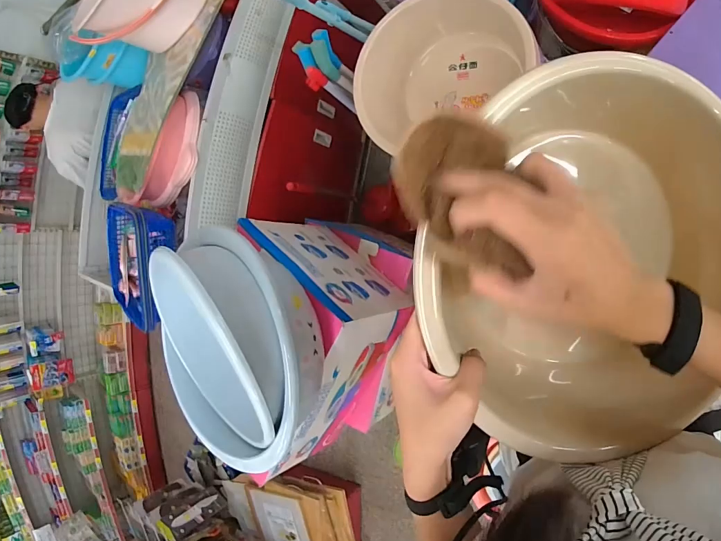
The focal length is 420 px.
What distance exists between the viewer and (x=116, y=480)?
2165 mm

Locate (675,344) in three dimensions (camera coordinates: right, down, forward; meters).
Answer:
(0.196, 0.048, 0.210)

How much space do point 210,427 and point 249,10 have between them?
36.10 inches

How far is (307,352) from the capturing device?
61.1cm

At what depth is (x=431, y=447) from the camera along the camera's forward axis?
281mm

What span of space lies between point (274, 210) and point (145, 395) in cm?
188.5

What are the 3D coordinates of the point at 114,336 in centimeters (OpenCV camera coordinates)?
(-143.0, 34.1, 209.5)

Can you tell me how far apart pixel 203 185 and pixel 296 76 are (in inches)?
15.90

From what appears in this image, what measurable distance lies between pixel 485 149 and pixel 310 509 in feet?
5.026

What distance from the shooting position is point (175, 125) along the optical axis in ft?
2.785

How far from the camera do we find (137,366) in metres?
2.196

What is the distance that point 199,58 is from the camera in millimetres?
847

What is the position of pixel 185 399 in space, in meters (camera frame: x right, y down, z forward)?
(-0.351, 0.237, 0.744)

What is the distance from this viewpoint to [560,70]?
0.833 ft

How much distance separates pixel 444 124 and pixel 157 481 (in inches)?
111.71

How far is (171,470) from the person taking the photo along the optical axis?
2.254 meters

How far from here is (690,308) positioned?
21.0 cm

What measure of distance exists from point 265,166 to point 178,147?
241mm
